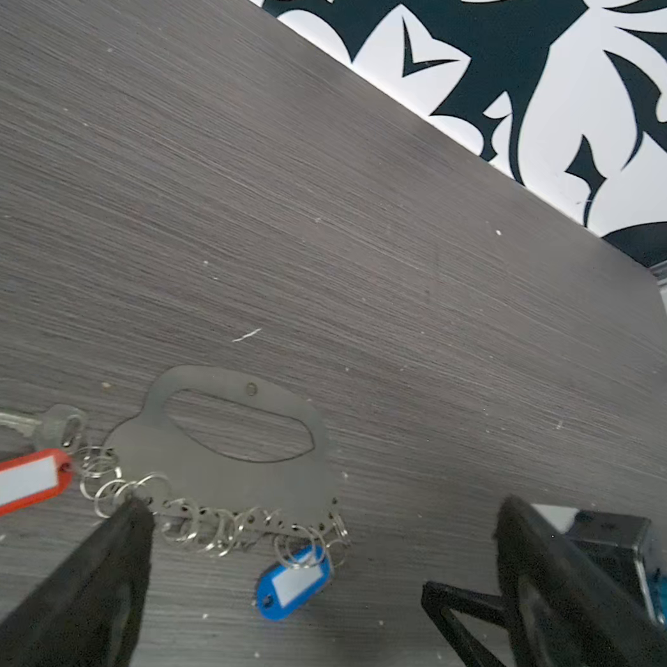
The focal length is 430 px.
To make the red key tag @ <21, 482> bump the blue-tagged key @ <285, 586> by a sideways shove, should the shove go rightward or leftward, as the camera sees it?
rightward

To approach the blue-tagged key @ <285, 586> from the side facing the red key tag @ <21, 482>, do I come in from the right or left, in the camera view?
left

Someone facing the camera is told to glance toward the silver key @ <55, 429>. With 12 o'clock straight ahead, should they glance nearer 3 o'clock or 9 o'clock?
3 o'clock

For someone being photographed and looking back at this camera, is the silver key @ <55, 429> on their left or right?
right

